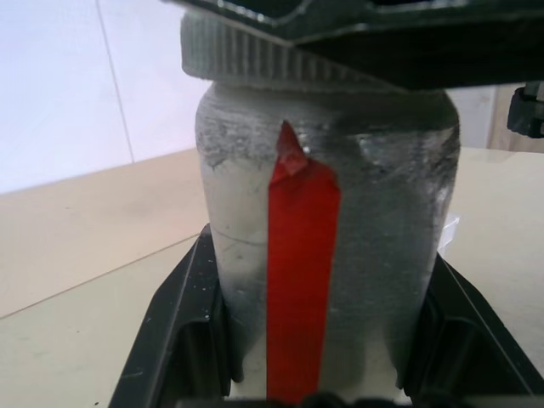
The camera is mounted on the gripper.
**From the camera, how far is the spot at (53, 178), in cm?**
54.8 cm or so.

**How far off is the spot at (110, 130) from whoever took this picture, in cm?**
59.6 cm or so.

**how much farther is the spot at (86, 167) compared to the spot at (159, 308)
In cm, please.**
51.8 cm, approximately.

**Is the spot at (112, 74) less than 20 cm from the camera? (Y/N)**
N

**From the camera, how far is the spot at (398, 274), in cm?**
Approximately 5.6 cm.

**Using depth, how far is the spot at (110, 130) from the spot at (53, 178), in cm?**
Best guess: 12.4 cm.

